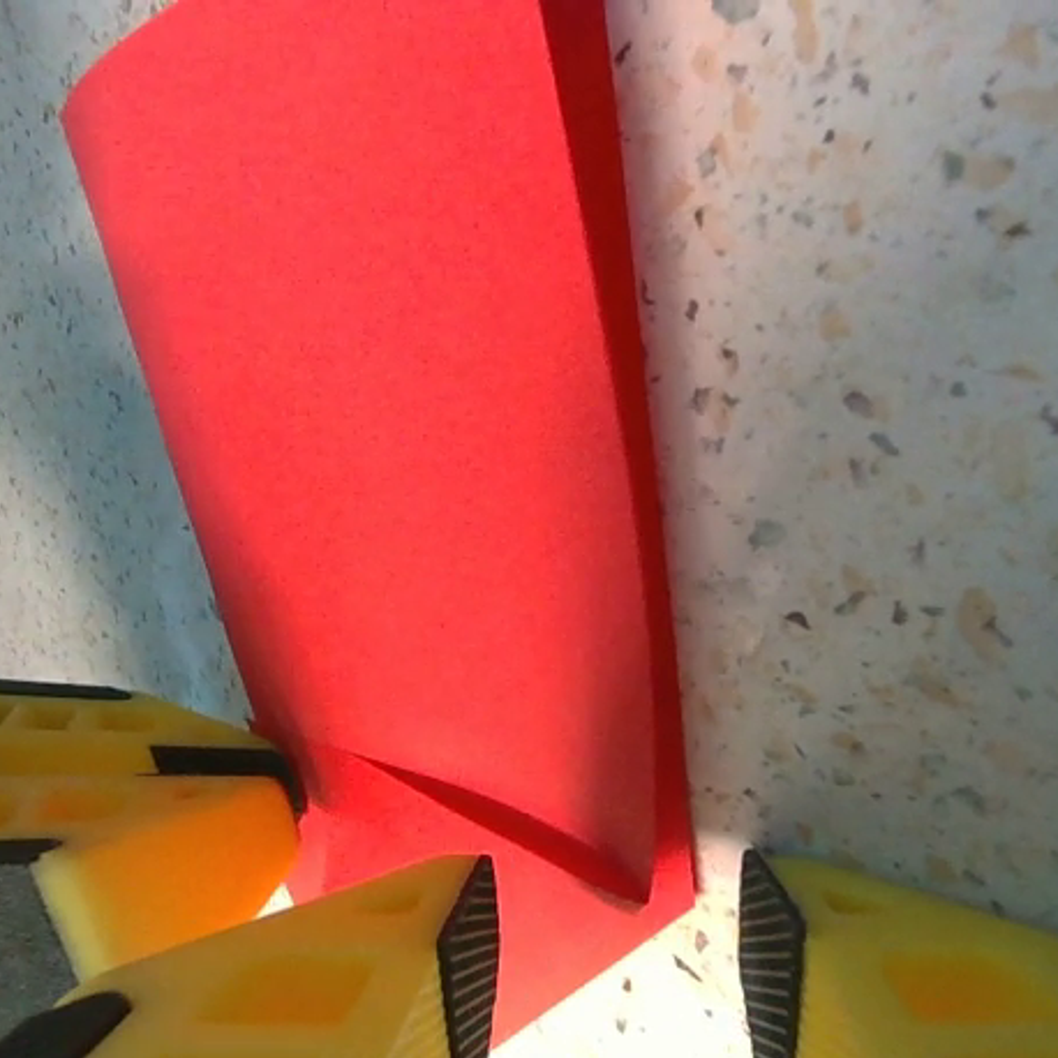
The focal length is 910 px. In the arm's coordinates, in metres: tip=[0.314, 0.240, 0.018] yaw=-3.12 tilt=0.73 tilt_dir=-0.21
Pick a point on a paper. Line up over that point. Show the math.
Paper: pixel (396, 463)
Going straight down, the gripper lands at: (666, 864)
Offset right in the picture: about -0.039 m
Offset up in the picture: about 0.041 m
Picture right, in the arm's axes = (cos(yaw), sin(yaw)) = (cos(-3.12), sin(-3.12)) = (-1.000, -0.022)
Picture up, in the arm's axes = (-sin(yaw), cos(yaw)) = (0.022, -1.000)
Move = offset right * picture right + offset up * picture up = -0.039 * (-1.000, -0.022) + 0.041 * (0.022, -1.000) = (0.040, -0.040) m
Target = tip + move = (0.314, 0.240) + (0.040, -0.040) = (0.354, 0.200) m
Length of the move = sqrt(0.040^2 + (-0.040)^2) = 0.057 m
Lined up before the move (within 0.02 m)? 0.057 >= 0.02, so no
